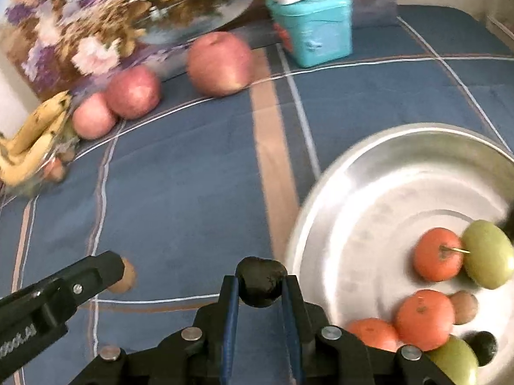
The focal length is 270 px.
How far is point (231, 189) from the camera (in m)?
0.217
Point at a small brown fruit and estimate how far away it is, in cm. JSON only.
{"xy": [465, 307], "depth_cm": 11.7}
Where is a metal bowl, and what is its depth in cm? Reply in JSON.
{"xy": [366, 187], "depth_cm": 17.9}
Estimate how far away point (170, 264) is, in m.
0.209
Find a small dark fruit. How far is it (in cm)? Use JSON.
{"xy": [261, 280], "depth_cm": 11.0}
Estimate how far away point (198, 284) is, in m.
0.195
